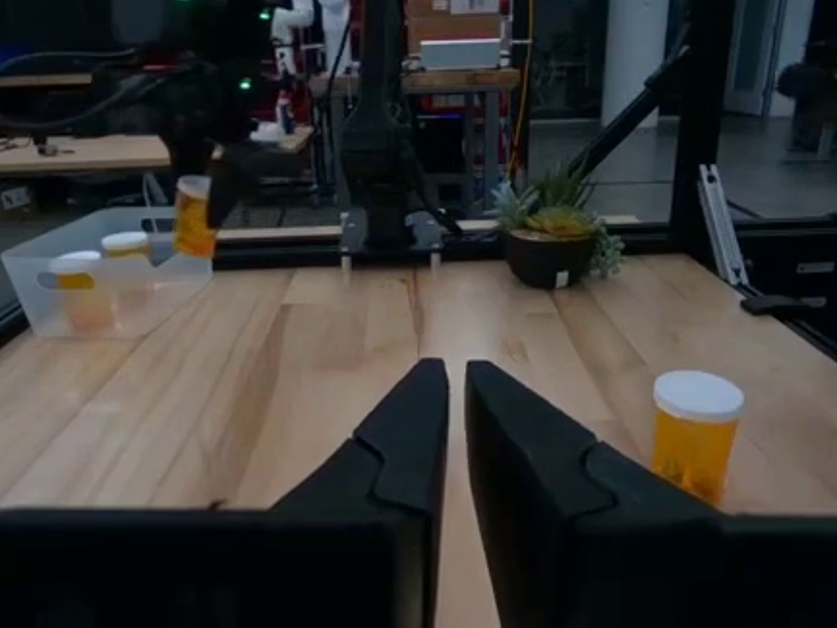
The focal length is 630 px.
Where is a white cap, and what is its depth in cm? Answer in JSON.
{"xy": [698, 397], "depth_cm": 33.7}
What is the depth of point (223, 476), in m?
0.391
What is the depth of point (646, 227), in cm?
78.4
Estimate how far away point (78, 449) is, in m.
0.423
